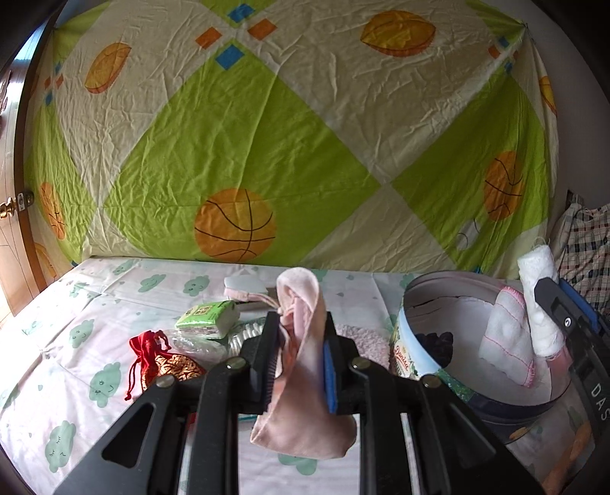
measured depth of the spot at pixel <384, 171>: 0.34 metres
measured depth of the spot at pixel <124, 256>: 0.44 metres
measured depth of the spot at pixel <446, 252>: 0.41 metres
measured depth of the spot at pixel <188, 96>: 0.28 metres
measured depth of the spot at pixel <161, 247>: 0.41 metres
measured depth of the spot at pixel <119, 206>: 0.36 metres
